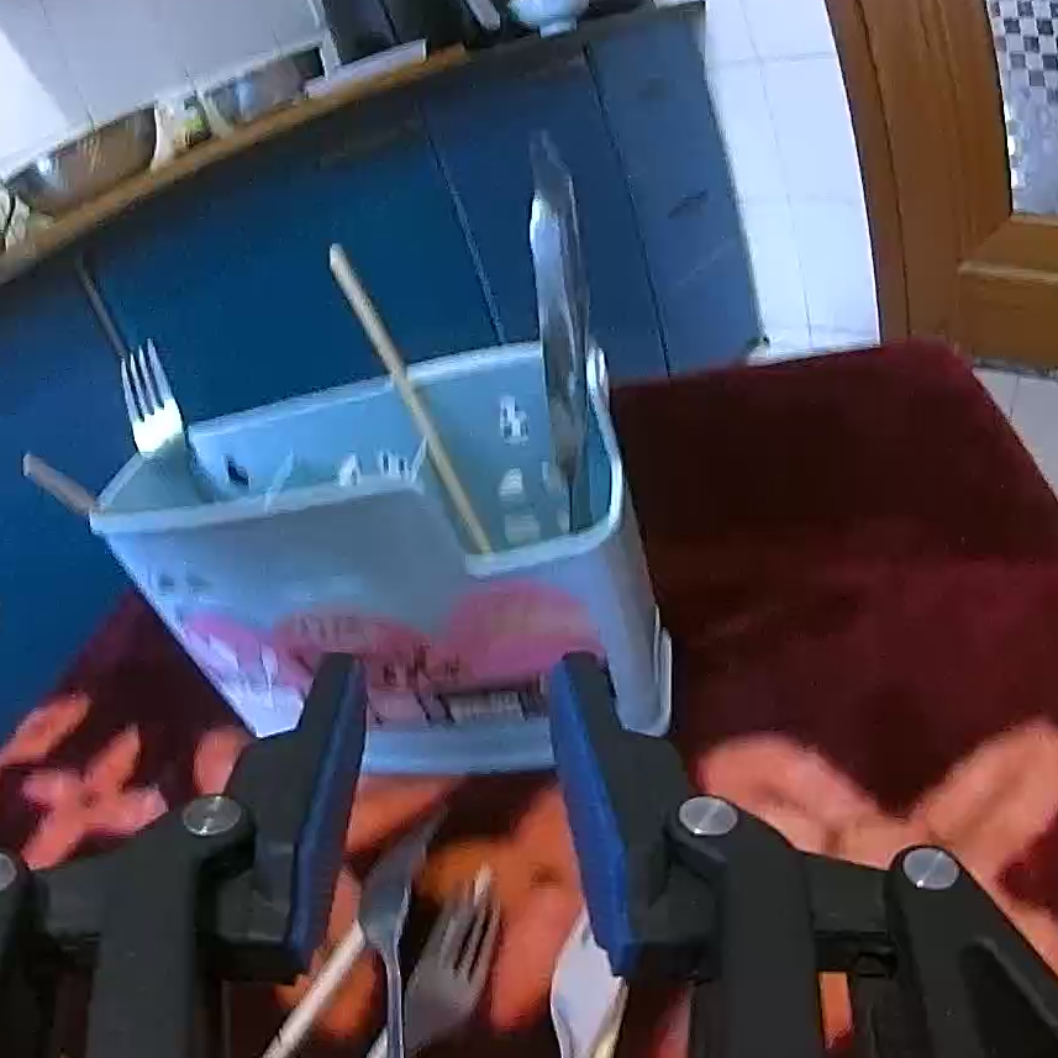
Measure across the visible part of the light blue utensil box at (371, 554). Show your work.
Real size ≈ 15.9 cm
Endpoints: (331, 390), (426, 772)
Apparent size = √((426 − 331)² + (772 − 390)²) = 394 px
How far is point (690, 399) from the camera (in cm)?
46.4
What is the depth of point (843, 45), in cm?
109.4
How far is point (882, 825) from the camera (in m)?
0.202
